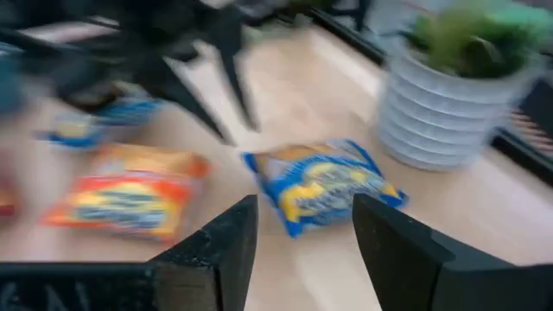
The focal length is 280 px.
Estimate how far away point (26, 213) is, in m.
0.299
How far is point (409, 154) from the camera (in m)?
0.322
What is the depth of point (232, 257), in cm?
6.8
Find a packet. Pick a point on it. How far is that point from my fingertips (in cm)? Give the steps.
Where the fingertips would meet: at (304, 205), depth ≈ 10.9 cm
Packet: at (312, 176), depth ≈ 26.1 cm
Forward = object depth - fingertip depth = 26.1 - 10.9 = 15.2 cm
Right of the fingertips ≈ 2.2 cm
Down from the fingertips ≈ -0.1 cm
Straight-line distance = sqrt(forward^2 + right^2 + down^2) = sqrt(15.2^2 + 2.2^2 + (-0.1)^2) = 15.4 cm
